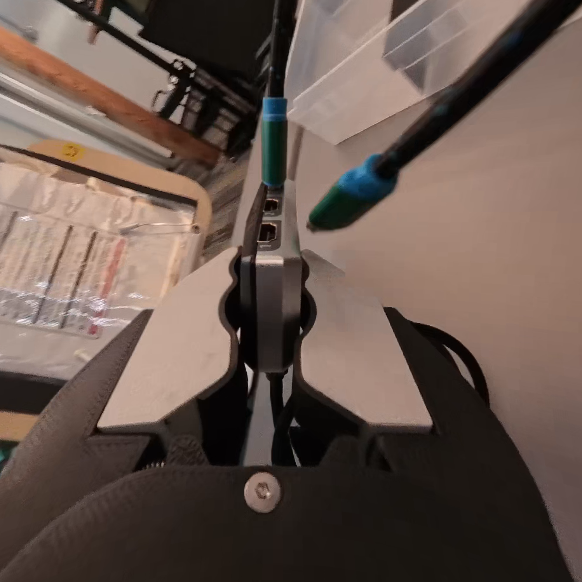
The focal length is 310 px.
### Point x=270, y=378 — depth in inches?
4.9

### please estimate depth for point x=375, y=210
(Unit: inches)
14.1

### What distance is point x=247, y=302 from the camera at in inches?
3.6

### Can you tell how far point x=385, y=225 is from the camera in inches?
13.5

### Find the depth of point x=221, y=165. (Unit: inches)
115.0

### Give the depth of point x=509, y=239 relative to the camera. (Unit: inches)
9.8

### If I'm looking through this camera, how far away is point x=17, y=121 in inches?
119.5

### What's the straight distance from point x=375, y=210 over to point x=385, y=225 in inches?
1.0

